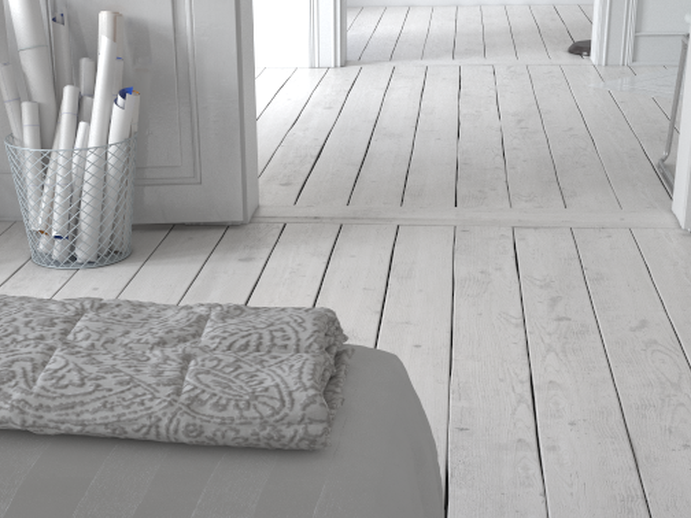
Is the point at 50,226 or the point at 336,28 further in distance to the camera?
the point at 336,28

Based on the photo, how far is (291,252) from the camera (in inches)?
139

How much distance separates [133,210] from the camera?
3724mm

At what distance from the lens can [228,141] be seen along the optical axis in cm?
368

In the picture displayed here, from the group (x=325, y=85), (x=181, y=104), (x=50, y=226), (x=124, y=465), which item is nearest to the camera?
(x=124, y=465)

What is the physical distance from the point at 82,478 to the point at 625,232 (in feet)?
9.31

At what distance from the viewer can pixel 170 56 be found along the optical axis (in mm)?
3592

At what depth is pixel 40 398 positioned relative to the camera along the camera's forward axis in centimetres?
113

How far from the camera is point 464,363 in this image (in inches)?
108

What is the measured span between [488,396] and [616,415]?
10.3 inches

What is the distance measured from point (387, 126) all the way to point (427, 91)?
0.83m

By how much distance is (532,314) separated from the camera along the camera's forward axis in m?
3.03

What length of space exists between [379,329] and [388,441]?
179 cm

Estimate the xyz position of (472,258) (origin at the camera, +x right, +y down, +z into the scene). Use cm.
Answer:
(35, 0, 347)

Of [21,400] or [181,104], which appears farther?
[181,104]

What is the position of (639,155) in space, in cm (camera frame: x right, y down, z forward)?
(108, -38, 463)

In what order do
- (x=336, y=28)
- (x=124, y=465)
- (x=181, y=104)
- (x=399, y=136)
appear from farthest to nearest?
(x=336, y=28) > (x=399, y=136) > (x=181, y=104) > (x=124, y=465)

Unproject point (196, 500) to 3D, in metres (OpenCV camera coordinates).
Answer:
(-0.13, 0.21, 1.05)

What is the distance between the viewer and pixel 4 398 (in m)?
1.14

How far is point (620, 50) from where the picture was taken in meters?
6.53

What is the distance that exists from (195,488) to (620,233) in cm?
279

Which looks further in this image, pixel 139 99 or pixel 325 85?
pixel 325 85

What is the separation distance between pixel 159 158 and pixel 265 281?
639mm
